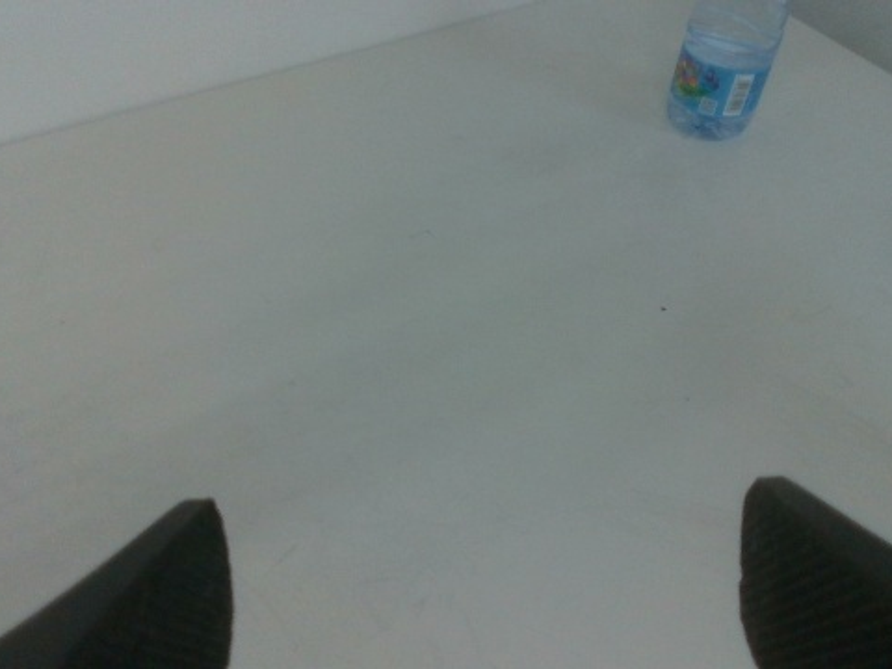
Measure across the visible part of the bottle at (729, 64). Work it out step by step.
Physical size ≈ 6.3 cm
Opposite edges: (678, 50), (768, 76)
Size in the image = √((768 − 678)² + (76 − 50)²) = 94 px
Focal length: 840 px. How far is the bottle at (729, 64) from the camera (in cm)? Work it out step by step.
Distance = focal length × physical size / size in the image = 840 × 6.3 / 94 = 56.3 cm
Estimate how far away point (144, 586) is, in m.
0.09
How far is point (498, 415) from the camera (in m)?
0.46
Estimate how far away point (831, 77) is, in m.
0.74
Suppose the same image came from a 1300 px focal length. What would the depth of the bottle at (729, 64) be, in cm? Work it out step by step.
Distance = focal length × physical size / size in the image = 1300 × 6.3 / 94 = 87.1 cm
